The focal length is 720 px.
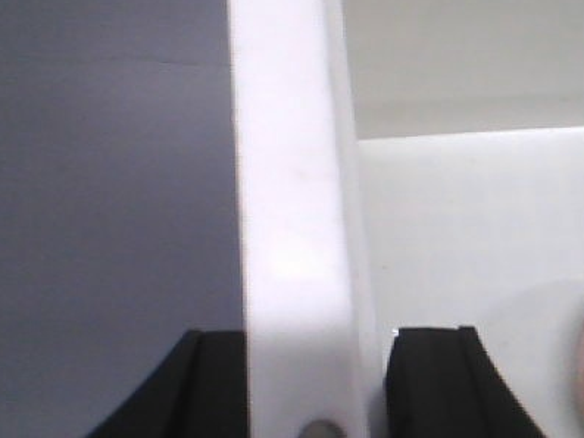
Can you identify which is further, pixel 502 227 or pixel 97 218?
pixel 97 218

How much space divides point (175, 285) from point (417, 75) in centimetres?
74.9

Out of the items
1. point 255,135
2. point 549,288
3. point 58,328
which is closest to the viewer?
point 255,135

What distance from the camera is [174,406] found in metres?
0.089

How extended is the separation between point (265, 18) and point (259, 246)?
0.103ft

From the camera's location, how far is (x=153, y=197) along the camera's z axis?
40.80 inches

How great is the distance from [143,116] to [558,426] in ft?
2.859

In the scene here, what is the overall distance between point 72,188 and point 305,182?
1.010 m

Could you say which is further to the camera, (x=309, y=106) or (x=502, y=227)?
(x=502, y=227)

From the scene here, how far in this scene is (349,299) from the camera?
0.084 metres

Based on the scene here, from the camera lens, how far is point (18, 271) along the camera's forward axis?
1.046 m

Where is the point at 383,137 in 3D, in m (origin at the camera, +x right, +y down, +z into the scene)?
(0.042, -0.038, 0.335)

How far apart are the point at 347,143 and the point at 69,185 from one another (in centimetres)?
100.8

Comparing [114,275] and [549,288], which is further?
[114,275]

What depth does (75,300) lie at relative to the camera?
1.026 m

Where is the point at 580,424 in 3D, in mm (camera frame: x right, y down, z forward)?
(110, 78, 276)

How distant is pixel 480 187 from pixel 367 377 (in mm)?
255

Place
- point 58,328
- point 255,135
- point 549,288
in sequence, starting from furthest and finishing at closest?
point 58,328, point 549,288, point 255,135

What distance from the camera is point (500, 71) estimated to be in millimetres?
293

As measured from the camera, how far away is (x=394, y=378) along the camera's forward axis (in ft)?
0.316

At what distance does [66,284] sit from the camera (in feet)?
3.381

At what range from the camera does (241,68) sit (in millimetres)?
94

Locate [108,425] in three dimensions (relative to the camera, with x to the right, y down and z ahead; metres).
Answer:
(-0.021, 0.024, 0.087)
